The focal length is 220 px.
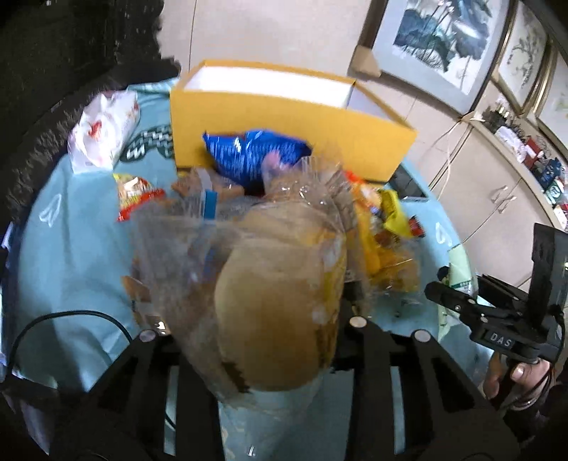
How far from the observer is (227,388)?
0.050 meters

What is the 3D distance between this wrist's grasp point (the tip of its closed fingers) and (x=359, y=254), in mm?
70

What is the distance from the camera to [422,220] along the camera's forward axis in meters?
0.315

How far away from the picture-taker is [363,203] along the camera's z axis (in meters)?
0.244

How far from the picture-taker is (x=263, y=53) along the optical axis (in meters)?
0.469

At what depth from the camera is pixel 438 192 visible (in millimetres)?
1052

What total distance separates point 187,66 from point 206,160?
45.0 cm

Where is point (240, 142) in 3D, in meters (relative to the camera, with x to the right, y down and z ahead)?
(-0.040, -0.080, 0.194)

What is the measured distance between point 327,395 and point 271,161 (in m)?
0.208

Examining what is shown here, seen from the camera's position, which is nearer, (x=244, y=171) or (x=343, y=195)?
(x=343, y=195)

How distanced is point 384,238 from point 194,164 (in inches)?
9.54

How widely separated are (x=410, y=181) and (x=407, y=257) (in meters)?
0.249

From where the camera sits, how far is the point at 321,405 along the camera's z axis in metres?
0.137

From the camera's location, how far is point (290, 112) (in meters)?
0.218

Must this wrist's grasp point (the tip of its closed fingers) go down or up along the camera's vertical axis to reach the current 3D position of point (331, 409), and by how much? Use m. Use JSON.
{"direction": "down", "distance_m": 0.123}

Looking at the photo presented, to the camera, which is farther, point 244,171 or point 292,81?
point 292,81

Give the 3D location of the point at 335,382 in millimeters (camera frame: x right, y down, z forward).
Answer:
(46, 137, 152)

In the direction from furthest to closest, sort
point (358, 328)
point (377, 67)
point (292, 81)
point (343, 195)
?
point (377, 67)
point (292, 81)
point (343, 195)
point (358, 328)

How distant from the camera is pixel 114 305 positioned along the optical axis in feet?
0.496

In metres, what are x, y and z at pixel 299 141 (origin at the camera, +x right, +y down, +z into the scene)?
(0.015, -0.078, 0.191)

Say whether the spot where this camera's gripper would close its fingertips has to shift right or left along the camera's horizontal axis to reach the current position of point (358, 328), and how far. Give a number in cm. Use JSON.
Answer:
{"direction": "right", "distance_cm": 2.8}

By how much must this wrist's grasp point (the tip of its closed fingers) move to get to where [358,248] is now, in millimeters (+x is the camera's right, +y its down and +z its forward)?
(59, -17, 35)

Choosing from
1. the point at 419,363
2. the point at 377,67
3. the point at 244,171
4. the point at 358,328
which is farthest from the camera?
the point at 377,67

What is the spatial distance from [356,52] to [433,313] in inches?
27.15

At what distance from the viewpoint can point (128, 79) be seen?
0.350 m

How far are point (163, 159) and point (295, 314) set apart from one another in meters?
0.319

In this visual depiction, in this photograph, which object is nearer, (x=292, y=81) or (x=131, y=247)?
(x=131, y=247)
